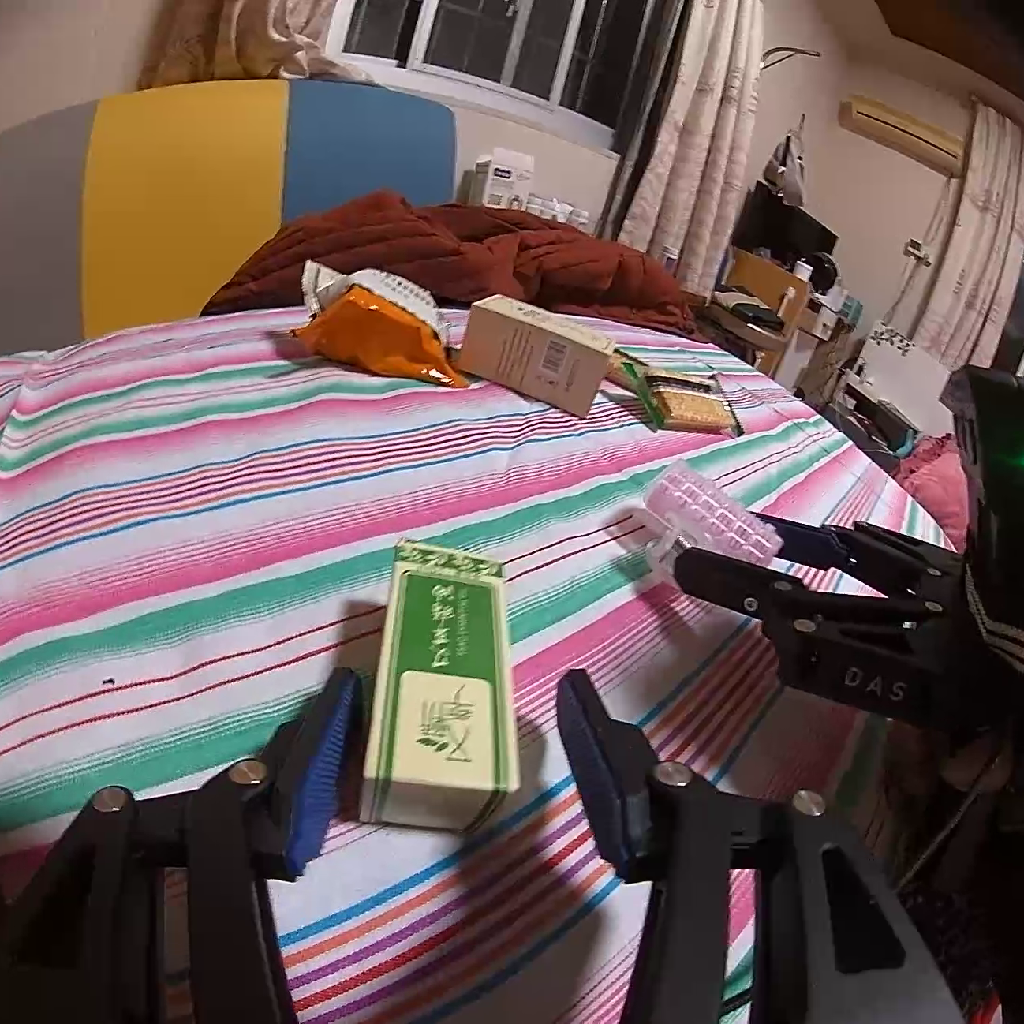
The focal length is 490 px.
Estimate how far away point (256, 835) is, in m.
0.064
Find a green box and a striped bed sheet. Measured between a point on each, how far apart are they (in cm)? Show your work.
Green box: at (443, 693), depth ≈ 10.1 cm
Striped bed sheet: at (170, 504), depth ≈ 16.9 cm
Offset across the image ≈ 12.2 cm
Depth offset = 16.9 - 10.1 = 6.8 cm
Distance = √(offset across the image² + depth offset²) = √(12.2² + 6.8²) = 14.0 cm
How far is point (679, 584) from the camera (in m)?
0.176
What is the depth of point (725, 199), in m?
1.178
